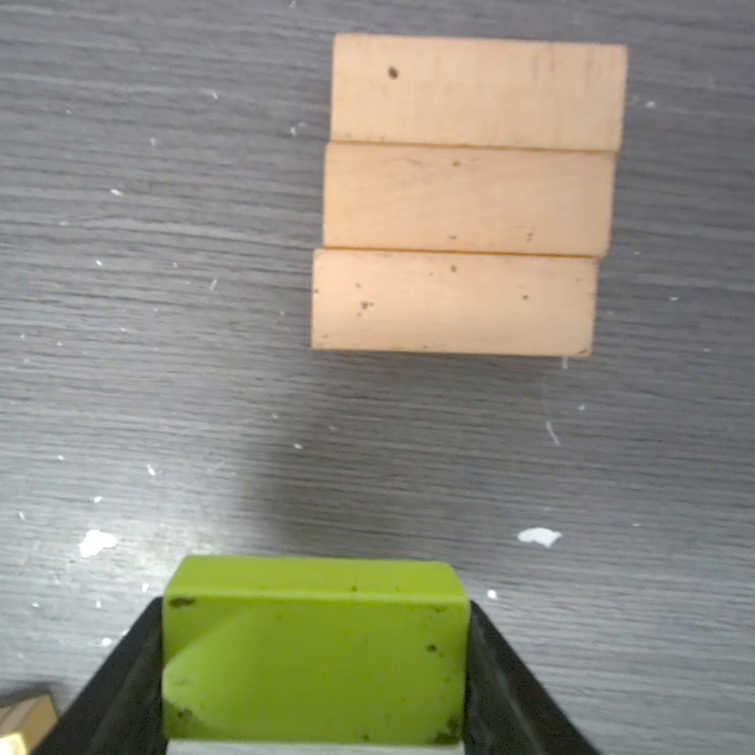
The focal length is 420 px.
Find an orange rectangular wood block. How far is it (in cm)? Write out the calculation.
Pixel: (452, 302)
Edges: (313, 298), (594, 307)
Apparent size = √((594 - 313)² + (307 - 298)²) = 281 px
Real size ≈ 7.3 cm
Distance from the camera = focal length · real size / apparent size = 420 · 7.3 / 281 = 10.9 cm
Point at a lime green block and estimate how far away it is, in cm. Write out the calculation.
Pixel: (313, 648)
Edges: (163, 646), (465, 654)
Apparent size = √((465 - 163)² + (654 - 646)²) = 302 px
Real size ≈ 5.8 cm
Distance from the camera = focal length · real size / apparent size = 420 · 5.8 / 302 = 8.1 cm
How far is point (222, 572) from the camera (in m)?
0.086
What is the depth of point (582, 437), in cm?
12.7
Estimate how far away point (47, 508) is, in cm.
12.8
